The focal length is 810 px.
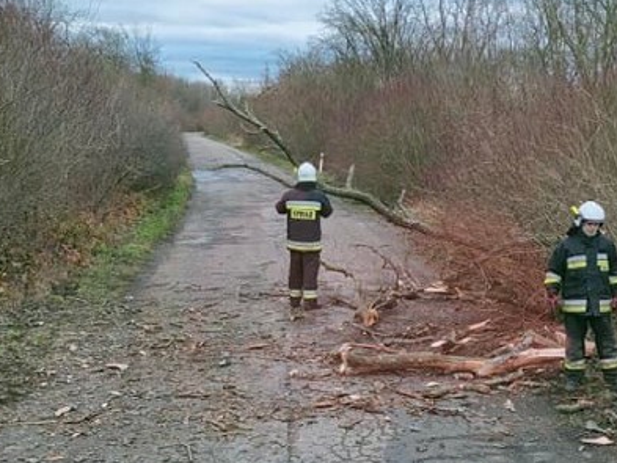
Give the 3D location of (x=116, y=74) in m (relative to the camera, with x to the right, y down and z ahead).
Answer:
(-5.42, -4.51, 25.34)

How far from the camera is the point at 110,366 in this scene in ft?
26.9

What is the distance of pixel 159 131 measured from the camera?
91.3 feet

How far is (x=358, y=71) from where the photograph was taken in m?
38.3

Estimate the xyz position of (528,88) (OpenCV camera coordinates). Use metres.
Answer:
(4.07, -2.65, 14.76)

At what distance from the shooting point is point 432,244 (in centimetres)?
1515

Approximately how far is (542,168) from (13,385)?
23.6 feet

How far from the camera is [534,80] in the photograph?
14.6m

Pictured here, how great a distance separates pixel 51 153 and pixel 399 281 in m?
5.97

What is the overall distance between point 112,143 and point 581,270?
14994mm

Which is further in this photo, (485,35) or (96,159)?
(485,35)

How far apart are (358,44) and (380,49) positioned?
8.47 ft

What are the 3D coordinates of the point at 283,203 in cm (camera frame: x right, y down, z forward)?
(-28, -34, 1024)

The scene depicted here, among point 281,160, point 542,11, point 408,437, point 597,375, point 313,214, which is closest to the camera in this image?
point 408,437

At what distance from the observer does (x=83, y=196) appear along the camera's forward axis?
709 inches

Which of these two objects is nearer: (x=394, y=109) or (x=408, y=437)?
(x=408, y=437)

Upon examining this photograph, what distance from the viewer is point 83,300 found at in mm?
11381

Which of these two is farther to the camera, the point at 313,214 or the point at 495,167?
the point at 495,167

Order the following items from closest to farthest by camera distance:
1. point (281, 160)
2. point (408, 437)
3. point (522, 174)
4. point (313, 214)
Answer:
1. point (408, 437)
2. point (313, 214)
3. point (522, 174)
4. point (281, 160)

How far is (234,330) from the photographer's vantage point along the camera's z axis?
31.4 feet

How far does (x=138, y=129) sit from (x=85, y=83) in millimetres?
6960

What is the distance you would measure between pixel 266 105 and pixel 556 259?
4150cm

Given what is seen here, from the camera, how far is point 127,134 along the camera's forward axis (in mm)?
22956
